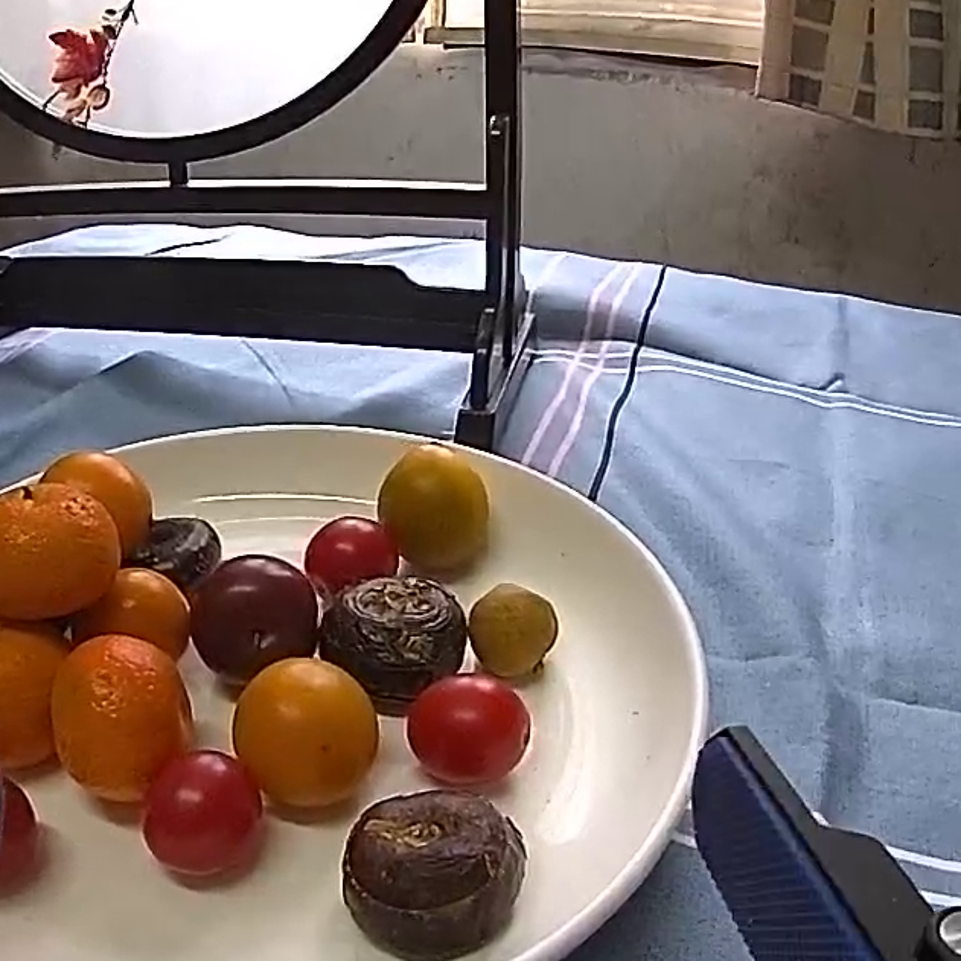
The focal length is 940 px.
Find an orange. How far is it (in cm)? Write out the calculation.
Pixel: (119, 708)
Opposite edges: (52, 718), (191, 718)
Size in the image = 191 − 52 = 139 px
Physical size ≈ 3.5 cm
Distance = focal length × physical size / size in the image = 940 × 3.5 / 139 = 23.7 cm
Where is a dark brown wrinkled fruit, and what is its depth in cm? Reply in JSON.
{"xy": [433, 867], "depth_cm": 18.8}
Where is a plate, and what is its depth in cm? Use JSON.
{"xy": [111, 955], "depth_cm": 19.6}
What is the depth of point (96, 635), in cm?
23.8
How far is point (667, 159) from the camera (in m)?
1.017
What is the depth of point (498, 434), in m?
0.424
